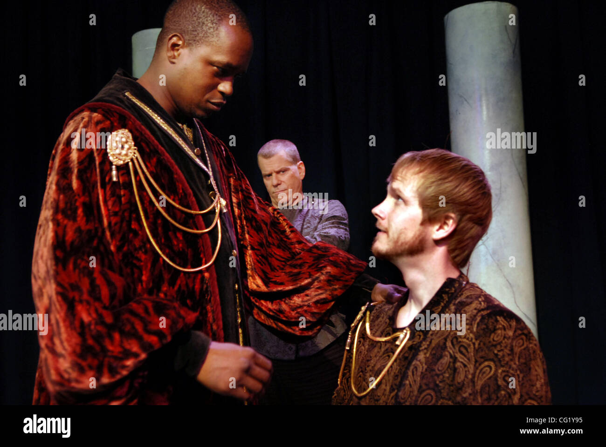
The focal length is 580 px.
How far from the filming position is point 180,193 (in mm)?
1389

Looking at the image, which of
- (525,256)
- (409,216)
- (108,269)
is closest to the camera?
(108,269)

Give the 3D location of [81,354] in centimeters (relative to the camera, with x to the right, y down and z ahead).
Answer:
(-42, 25, 110)

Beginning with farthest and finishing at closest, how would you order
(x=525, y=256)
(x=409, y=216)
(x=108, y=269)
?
(x=525, y=256), (x=409, y=216), (x=108, y=269)

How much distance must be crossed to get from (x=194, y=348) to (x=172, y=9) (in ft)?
2.93

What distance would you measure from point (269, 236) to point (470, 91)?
4.99ft

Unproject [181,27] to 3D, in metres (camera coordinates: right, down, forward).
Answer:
(-0.31, -0.50, 1.47)

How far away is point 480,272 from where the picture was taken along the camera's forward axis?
8.70ft

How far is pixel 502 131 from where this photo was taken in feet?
8.91

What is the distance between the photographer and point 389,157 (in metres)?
2.99

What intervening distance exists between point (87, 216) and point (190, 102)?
0.43 metres

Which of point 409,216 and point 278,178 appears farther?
point 278,178

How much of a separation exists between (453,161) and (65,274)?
935mm

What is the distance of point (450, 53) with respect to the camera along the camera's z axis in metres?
2.83

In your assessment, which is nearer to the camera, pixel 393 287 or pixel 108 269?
pixel 108 269

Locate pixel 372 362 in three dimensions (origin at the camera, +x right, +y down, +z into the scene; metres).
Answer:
(0.18, 0.35, 1.48)

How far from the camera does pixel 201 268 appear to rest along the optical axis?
136cm

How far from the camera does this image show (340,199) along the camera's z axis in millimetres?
3154

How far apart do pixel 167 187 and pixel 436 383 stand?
0.77 metres

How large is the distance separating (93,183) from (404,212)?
0.75m

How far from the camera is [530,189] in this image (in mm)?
3066

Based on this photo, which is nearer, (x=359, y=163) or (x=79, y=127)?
(x=79, y=127)

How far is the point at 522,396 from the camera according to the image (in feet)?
4.14
